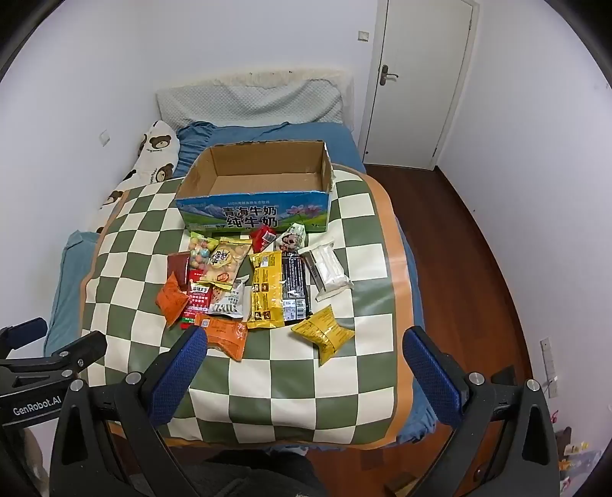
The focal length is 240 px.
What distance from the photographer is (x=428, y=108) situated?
1526mm

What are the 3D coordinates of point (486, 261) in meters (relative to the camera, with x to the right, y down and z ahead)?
(1.429, 0.012, 1.439)

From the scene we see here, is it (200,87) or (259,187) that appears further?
(200,87)

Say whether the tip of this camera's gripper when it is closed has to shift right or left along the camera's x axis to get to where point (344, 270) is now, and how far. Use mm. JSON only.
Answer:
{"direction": "right", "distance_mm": 79}

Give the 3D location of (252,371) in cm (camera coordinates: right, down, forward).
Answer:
(-9.0, 19.5, 37.4)

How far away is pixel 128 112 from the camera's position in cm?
105.7

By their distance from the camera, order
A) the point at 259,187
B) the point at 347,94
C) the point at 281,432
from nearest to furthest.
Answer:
1. the point at 281,432
2. the point at 259,187
3. the point at 347,94

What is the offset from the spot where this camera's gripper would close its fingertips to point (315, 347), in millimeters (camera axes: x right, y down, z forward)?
(20, 117, 265)

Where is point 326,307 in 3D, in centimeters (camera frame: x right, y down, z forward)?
(3.9, 8.2, 39.9)

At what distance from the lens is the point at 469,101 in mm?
1353

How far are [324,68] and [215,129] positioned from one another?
42.80 inches

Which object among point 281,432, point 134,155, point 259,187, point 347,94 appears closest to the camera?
point 281,432

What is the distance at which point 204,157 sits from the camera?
564mm

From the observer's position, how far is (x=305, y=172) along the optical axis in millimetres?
659

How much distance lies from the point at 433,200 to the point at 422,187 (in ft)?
0.581

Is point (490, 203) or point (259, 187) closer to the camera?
point (259, 187)

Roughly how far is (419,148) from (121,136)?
2.497 meters

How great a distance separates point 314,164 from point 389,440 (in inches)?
28.38

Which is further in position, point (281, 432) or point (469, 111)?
point (469, 111)

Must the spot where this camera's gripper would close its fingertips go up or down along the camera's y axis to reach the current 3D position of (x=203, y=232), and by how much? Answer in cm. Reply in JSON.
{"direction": "up", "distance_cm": 10.0}

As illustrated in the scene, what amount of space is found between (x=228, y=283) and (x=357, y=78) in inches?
76.22

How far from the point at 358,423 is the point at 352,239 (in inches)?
14.77

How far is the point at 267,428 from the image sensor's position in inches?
13.70

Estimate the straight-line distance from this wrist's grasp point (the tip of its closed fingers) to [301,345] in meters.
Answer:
0.292

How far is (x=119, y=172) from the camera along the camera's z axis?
1115mm

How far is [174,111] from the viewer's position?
1572mm

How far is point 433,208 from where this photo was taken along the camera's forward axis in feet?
5.498
